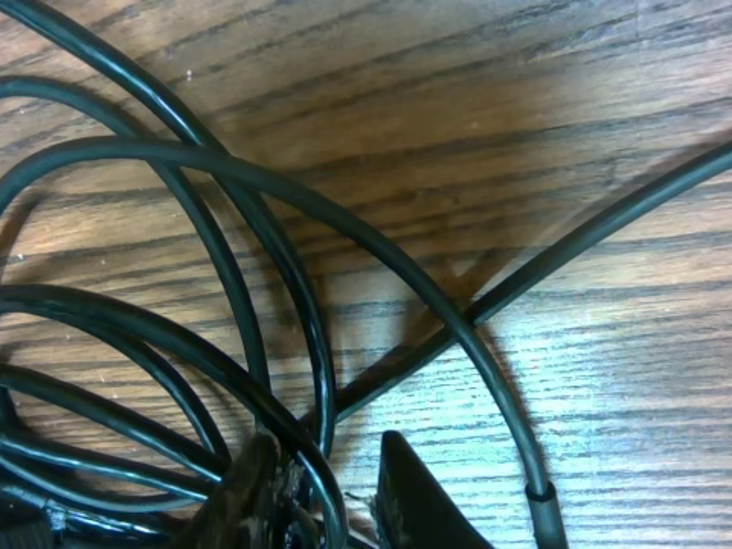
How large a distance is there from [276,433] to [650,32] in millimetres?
98

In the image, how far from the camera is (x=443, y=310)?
0.10m

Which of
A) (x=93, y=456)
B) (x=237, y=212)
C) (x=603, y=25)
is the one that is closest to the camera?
(x=603, y=25)

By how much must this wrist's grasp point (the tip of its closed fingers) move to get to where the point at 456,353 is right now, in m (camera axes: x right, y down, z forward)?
(0.024, -0.017, 0.013)

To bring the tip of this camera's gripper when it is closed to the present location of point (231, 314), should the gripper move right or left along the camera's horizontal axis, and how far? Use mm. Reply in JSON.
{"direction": "left", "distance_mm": 26}

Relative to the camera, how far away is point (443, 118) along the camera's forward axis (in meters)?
0.09

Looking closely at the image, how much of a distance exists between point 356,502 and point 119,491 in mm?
67

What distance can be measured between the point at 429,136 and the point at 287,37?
0.103ft

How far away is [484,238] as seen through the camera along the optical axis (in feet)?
0.32

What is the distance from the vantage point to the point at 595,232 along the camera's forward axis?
0.09m

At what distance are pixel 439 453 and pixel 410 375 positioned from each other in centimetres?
2.2

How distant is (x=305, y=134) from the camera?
0.09 m

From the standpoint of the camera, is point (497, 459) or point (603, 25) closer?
point (603, 25)

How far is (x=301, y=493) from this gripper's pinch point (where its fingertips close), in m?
0.02

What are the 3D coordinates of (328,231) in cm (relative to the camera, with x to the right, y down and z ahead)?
(-0.8, -0.9, 10.1)

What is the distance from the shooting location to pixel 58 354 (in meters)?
0.12

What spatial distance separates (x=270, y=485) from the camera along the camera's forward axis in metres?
0.07

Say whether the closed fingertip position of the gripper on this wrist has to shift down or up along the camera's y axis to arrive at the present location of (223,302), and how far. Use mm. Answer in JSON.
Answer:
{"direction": "up", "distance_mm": 28}

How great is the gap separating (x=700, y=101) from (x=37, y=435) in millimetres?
174

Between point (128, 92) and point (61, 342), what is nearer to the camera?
point (128, 92)

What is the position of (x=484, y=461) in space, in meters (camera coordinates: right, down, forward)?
(0.028, 0.044, 0.118)

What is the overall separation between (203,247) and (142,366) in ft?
0.10

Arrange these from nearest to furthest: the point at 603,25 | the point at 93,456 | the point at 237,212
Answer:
the point at 603,25
the point at 237,212
the point at 93,456

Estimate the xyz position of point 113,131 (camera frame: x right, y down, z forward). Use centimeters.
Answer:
(-5.2, -2.9, 9.9)

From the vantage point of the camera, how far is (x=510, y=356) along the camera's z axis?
10.7 centimetres

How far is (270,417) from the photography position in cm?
9.8
